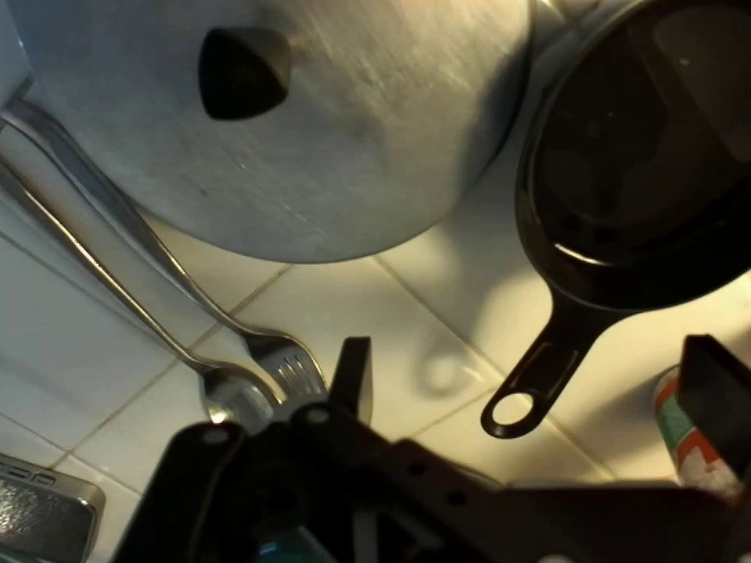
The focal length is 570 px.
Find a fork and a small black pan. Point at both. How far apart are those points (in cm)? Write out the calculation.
Fork: at (277, 350), depth ≈ 26.3 cm
Small black pan: at (694, 123), depth ≈ 18.5 cm
Gap in the image plane ≈ 17.5 cm
Depth gap = 26.3 − 18.5 = 7.8 cm
Total distance = √(gap in the image plane² + depth gap²) = √(17.5² + 7.8²) = 19.2 cm
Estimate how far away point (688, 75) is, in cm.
17.8
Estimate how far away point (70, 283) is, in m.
0.25
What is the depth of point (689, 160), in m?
0.19
